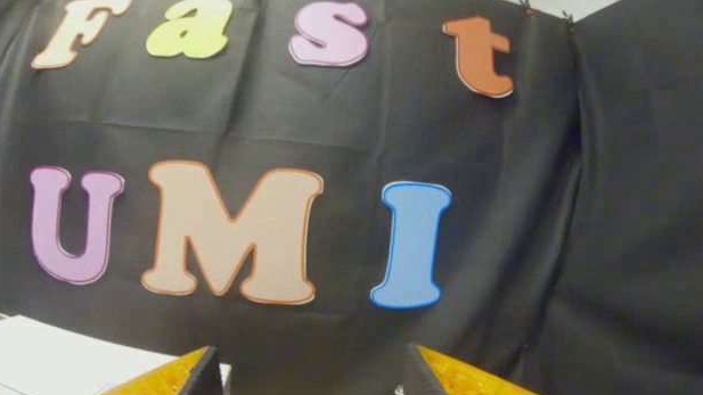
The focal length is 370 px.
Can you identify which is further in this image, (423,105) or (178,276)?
(423,105)

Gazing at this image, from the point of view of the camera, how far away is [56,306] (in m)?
0.621

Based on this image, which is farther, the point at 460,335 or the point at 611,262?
the point at 460,335

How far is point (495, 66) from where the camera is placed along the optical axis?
866 mm

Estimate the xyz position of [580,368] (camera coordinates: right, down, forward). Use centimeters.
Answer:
(51.8, 41.9, 59.9)

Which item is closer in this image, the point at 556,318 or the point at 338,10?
the point at 556,318

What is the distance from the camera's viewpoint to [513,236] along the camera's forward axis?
785 mm

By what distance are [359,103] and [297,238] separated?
38.0 cm

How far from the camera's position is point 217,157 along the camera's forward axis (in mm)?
757

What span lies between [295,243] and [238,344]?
29.0 centimetres

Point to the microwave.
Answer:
(33, 372)

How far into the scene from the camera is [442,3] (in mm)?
907

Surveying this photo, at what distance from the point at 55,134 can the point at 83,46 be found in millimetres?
315

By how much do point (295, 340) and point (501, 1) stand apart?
3.996ft

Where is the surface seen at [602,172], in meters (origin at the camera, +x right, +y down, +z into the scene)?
(0.572, -0.063, 0.681)

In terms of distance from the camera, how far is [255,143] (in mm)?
777

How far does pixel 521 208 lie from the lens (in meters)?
0.786

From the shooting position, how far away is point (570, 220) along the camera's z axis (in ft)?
2.489
